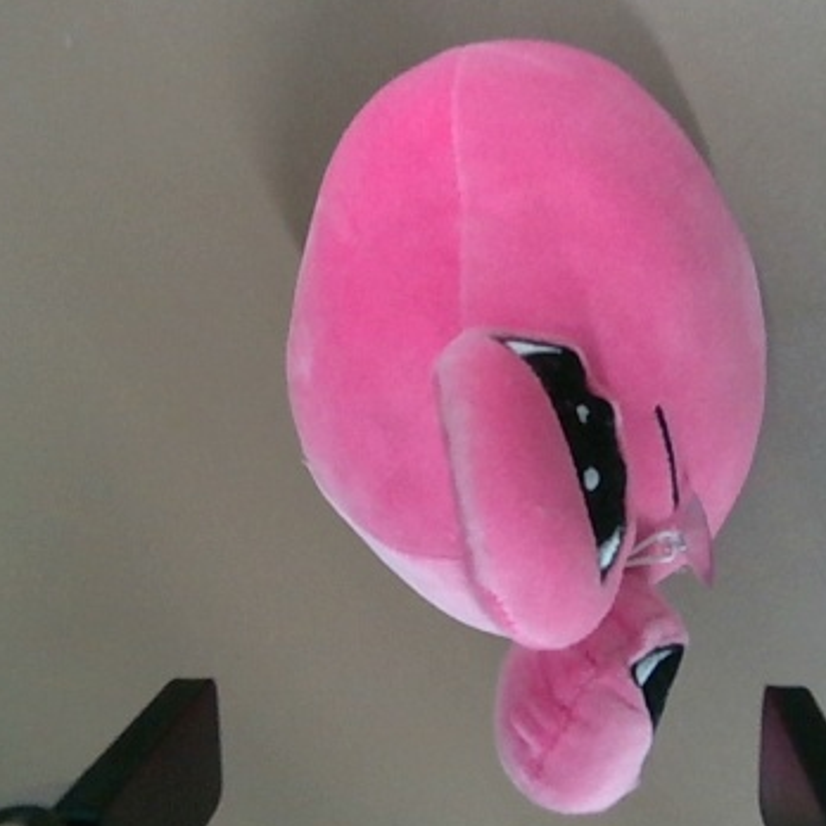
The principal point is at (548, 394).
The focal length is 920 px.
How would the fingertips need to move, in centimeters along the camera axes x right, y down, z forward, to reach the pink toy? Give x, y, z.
(0.6, -7.4, 2.0)
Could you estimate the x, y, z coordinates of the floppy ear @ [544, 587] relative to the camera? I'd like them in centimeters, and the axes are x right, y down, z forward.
(-0.1, 3.4, 16.4)
